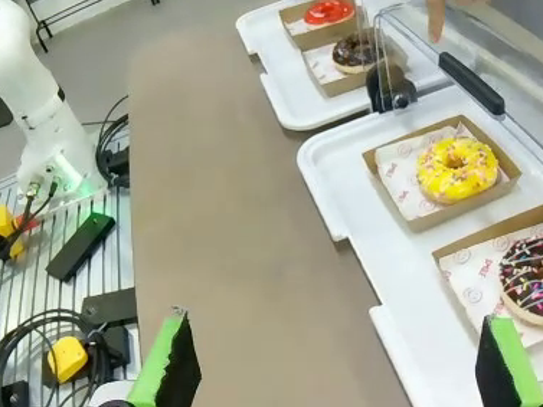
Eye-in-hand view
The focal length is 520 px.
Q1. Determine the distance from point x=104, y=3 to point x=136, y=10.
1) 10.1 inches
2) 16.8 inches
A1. 2

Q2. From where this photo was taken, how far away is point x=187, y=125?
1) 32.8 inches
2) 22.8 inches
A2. 1

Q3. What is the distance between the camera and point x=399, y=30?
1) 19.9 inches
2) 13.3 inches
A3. 1

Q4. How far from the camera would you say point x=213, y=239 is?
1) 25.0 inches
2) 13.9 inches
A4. 1

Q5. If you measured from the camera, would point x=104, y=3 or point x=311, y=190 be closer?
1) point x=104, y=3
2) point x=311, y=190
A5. 2

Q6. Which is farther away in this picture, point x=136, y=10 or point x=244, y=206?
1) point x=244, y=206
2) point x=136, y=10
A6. 2

